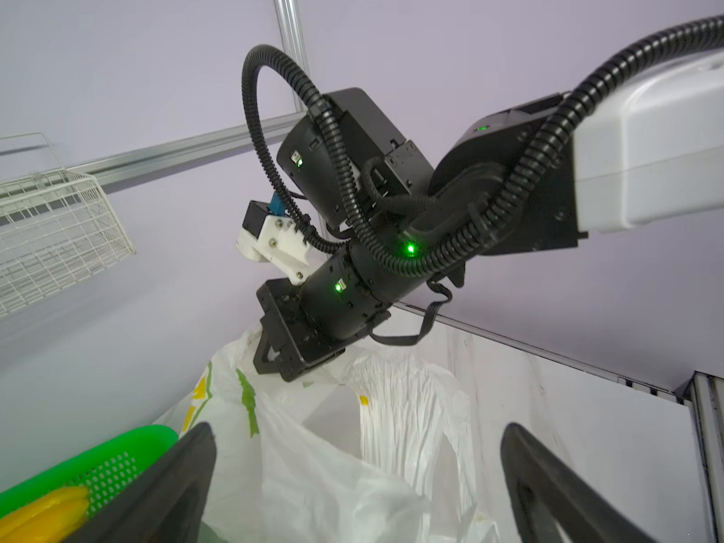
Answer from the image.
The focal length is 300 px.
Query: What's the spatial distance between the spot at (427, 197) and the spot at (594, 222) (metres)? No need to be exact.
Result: 0.07 m
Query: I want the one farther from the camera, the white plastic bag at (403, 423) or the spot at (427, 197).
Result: The white plastic bag at (403, 423)
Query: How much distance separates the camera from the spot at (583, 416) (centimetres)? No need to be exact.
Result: 45 cm
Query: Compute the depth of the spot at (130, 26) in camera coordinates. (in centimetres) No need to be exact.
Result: 42 cm
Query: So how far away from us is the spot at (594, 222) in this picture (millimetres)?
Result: 122 mm
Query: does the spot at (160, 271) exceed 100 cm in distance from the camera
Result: No
